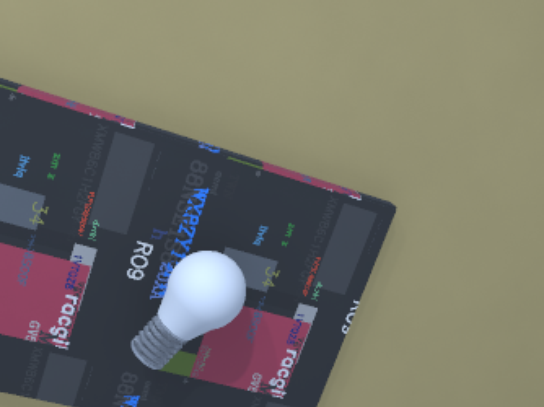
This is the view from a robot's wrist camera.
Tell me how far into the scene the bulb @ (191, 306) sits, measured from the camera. ~23.8 centimeters
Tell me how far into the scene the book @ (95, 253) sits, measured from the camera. ~25.7 centimeters
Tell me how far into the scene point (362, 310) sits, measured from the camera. ~29.4 centimeters
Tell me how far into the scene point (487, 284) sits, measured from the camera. ~30.1 centimeters
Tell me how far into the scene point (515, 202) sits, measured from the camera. ~29.2 centimeters
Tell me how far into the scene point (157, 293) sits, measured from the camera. ~26.6 centimeters
